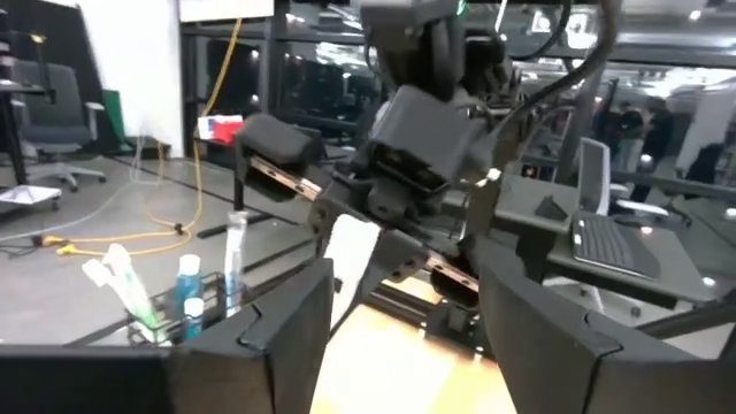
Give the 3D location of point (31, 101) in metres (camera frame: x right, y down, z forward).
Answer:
(-2.816, -0.903, 3.051)

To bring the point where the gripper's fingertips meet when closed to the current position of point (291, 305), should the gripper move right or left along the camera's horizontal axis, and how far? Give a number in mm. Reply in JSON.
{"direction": "left", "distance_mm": 26}

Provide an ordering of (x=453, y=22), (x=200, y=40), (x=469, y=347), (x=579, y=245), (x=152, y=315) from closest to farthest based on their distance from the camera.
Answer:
(x=453, y=22) → (x=152, y=315) → (x=469, y=347) → (x=579, y=245) → (x=200, y=40)

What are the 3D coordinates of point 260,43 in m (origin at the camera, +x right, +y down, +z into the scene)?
(-1.258, -1.899, 4.192)

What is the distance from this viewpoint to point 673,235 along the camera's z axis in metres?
1.265

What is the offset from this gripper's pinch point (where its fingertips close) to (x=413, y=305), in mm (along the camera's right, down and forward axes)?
(76, 175, 652)

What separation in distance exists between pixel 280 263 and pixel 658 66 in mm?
3293

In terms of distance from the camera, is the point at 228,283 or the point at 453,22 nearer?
the point at 453,22

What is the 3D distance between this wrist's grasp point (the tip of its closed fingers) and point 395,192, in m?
0.113

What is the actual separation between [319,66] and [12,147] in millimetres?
2711

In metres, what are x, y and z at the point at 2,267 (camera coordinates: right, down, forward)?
(-2.177, 0.335, 2.177)

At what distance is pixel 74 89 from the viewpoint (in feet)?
10.724

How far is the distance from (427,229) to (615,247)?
3.325ft

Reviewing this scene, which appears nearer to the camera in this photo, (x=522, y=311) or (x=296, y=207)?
(x=522, y=311)

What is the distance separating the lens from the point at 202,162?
4919mm

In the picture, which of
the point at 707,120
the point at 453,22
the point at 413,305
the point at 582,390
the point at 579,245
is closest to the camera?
the point at 582,390

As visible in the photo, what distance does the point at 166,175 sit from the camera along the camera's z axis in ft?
14.005

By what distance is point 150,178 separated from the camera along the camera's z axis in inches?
161.24

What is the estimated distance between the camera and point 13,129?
2.891 metres

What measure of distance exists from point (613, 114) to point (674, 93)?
0.422 m

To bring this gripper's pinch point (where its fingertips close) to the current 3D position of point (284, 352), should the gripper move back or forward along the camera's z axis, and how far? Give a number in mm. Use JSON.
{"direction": "back", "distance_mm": 45}

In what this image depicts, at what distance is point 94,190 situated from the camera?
11.589 feet

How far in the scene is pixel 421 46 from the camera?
0.709 feet

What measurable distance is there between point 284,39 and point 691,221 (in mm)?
4170

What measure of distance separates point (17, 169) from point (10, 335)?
1.967 m

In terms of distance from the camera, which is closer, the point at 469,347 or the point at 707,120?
the point at 469,347

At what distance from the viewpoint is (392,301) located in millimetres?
765
